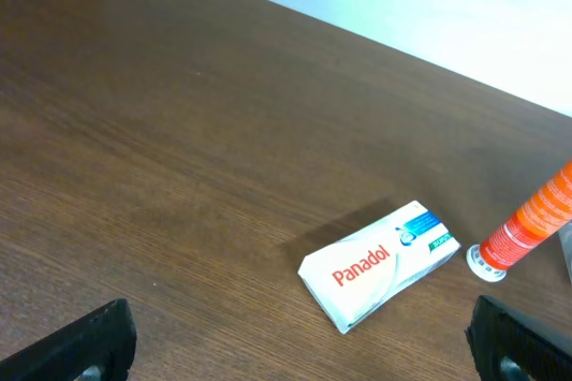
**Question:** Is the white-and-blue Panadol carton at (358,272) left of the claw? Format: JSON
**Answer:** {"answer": false}

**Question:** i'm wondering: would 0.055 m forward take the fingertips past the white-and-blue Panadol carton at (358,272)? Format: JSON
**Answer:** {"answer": false}

